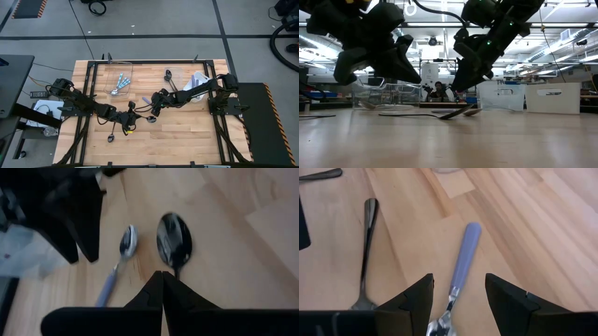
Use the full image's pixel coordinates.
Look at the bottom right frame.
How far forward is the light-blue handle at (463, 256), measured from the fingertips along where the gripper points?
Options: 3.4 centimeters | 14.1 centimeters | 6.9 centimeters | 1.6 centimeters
6.9 centimeters

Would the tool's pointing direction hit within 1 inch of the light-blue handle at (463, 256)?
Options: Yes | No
Yes

